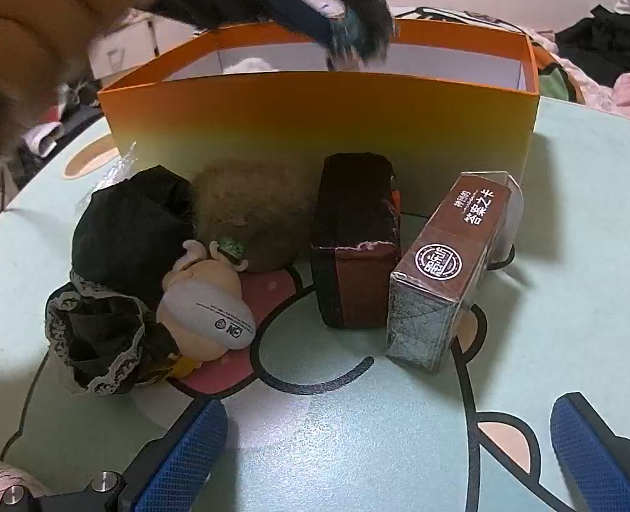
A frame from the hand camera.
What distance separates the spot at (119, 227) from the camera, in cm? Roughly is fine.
13 centimetres

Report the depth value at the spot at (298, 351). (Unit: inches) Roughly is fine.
5 inches

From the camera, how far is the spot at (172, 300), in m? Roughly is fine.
0.12 metres

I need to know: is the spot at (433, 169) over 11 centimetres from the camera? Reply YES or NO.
YES

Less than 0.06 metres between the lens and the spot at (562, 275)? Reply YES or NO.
NO

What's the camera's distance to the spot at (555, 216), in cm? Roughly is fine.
16 centimetres

